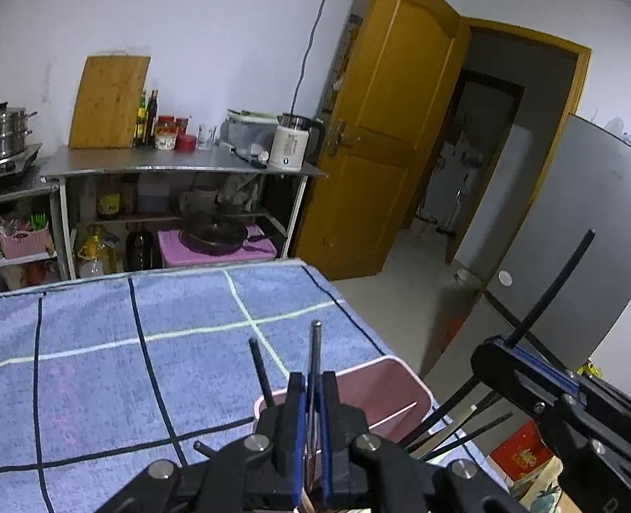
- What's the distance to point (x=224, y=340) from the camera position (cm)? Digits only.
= 41
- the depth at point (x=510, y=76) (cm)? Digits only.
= 216
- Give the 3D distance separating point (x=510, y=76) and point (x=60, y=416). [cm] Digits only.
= 349
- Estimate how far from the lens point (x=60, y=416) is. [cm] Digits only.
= 22
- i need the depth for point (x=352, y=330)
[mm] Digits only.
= 493
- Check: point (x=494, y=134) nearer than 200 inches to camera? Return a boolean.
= true
